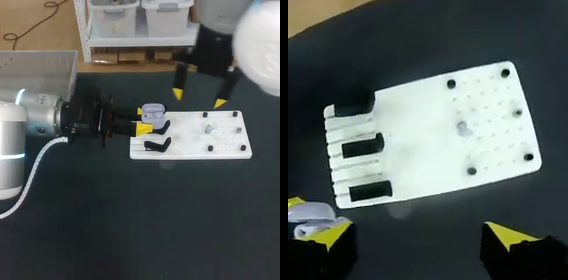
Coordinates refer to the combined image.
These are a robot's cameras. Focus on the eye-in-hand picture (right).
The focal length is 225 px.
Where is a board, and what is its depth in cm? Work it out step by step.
Pixel: (494, 155)
Edges: (417, 81), (441, 193)
Size in pixels = sqrt((441 - 417)^2 + (193 - 81)^2) = 115 px
True size ≈ 15.8 cm
Distance from the camera = focal length * true size / size in pixels = 225 * 15.8 / 115 = 30.9 cm
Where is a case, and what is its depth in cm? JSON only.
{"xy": [310, 211], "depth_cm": 15.1}
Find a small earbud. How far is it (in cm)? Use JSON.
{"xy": [462, 124], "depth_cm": 26.8}
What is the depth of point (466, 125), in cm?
26.6
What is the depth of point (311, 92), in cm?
33.8
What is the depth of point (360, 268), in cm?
30.1
